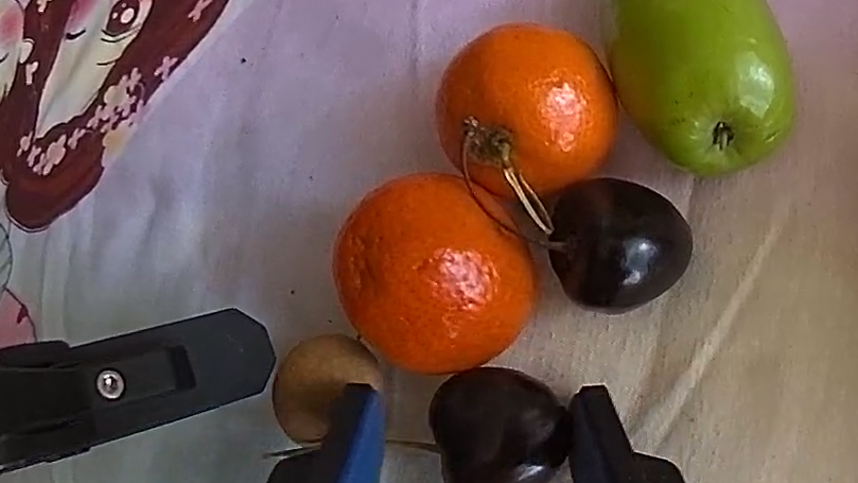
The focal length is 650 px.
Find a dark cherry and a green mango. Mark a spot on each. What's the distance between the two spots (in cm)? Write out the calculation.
Dark cherry: pixel (500, 438), depth ≈ 11.5 cm
Green mango: pixel (701, 51), depth ≈ 11.1 cm
Gap across the image ≈ 8.0 cm
Depth gap = 11.5 - 11.1 = 0.4 cm
Straight-line distance = √(gap across the image² + depth gap²) = √(8.0² + 0.4²) = 8.0 cm
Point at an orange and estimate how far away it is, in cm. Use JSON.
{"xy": [433, 274], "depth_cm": 11.4}
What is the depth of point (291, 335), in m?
0.159
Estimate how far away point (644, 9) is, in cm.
11.9
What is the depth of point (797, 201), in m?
0.122
